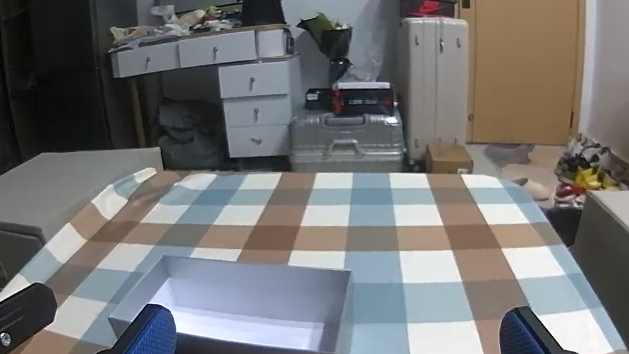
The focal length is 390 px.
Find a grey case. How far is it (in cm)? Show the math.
Pixel: (324, 141)
Edge pixels: (290, 142), (403, 142)
Apparent size = 403 - 290 = 113 px
True size ~ 46.8 cm
Depth = focal length * true size / apparent size = 390 * 46.8 / 113 = 161.5 cm
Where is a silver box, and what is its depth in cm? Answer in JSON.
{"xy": [261, 331], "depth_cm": 33.3}
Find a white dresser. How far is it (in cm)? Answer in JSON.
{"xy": [261, 89], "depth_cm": 175.2}
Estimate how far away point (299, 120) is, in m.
1.571
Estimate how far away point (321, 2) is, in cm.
198.0
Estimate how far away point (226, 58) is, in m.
1.672
